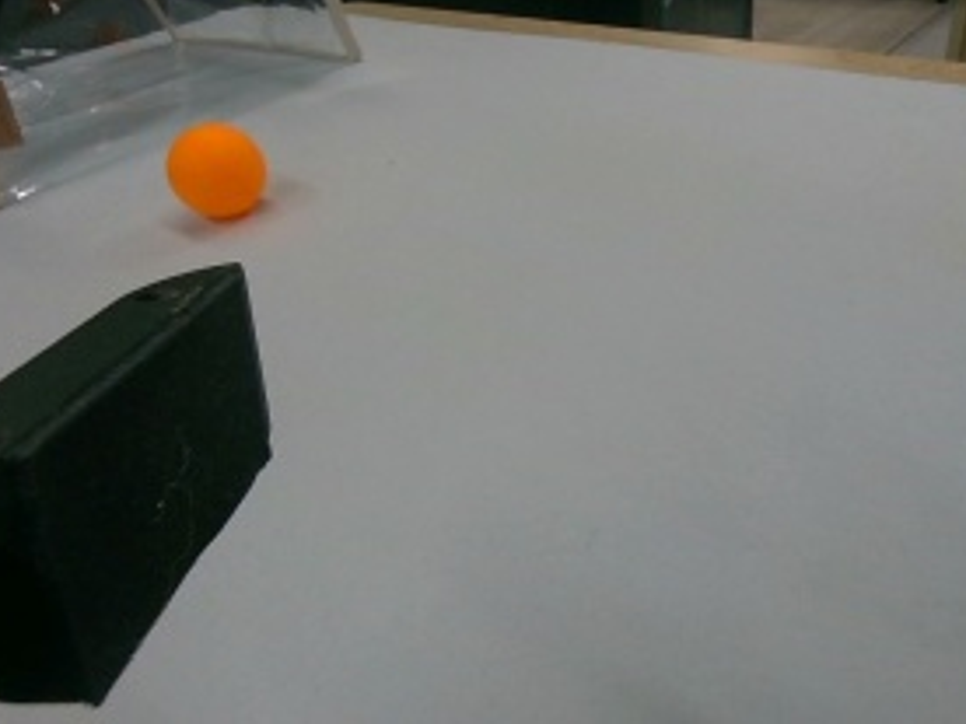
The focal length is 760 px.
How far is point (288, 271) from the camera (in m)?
0.295
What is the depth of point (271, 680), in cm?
15.5
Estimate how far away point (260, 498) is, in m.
0.197
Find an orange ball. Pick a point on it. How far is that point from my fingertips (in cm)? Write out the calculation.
Where the fingertips would meet: at (639, 348), depth ≈ 11.2 cm
Orange ball: at (218, 162), depth ≈ 31.8 cm
Forward = object depth − fingertip depth = 31.8 − 11.2 = 20.6 cm
Right of the fingertips ≈ -16.0 cm
Down from the fingertips ≈ -6.6 cm
Distance = √(forward² + right² + down²) = √(20.6² + (-16.0)² + (-6.6)²) = 26.9 cm
